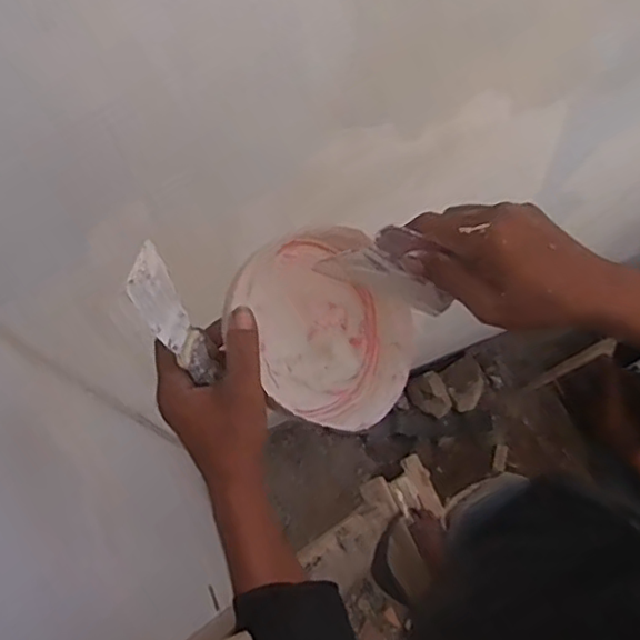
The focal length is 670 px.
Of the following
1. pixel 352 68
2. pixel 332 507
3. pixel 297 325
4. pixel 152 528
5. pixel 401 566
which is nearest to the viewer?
pixel 297 325

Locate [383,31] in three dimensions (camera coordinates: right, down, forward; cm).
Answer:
(5.8, -26.1, 60.9)

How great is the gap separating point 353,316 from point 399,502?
698mm

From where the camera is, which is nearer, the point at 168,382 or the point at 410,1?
the point at 168,382

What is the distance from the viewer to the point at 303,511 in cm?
237.5

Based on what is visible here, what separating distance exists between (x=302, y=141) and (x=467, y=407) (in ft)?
6.338

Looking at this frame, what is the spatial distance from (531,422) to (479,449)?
243 mm

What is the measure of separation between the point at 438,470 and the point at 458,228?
2113mm

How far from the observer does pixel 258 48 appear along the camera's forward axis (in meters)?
0.574

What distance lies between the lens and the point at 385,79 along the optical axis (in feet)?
2.205

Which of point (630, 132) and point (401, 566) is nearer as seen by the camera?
point (401, 566)

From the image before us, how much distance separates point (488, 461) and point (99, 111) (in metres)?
2.134

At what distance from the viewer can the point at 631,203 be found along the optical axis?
1.664 metres

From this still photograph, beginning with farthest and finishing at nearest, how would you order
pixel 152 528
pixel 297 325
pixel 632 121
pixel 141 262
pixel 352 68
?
pixel 632 121, pixel 152 528, pixel 352 68, pixel 297 325, pixel 141 262

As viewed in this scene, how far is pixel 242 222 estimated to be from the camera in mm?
786

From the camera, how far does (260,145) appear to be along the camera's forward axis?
70.8 centimetres

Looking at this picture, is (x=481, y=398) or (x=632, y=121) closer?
(x=632, y=121)

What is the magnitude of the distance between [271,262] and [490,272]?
0.632 ft

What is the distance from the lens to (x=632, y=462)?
213.9 cm

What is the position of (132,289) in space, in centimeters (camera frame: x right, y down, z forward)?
(-11.9, -1.9, 42.7)

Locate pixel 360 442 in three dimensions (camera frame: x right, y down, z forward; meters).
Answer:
(0.151, 0.456, 2.493)

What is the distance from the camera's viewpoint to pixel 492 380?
2515 millimetres

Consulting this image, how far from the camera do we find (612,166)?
1599mm
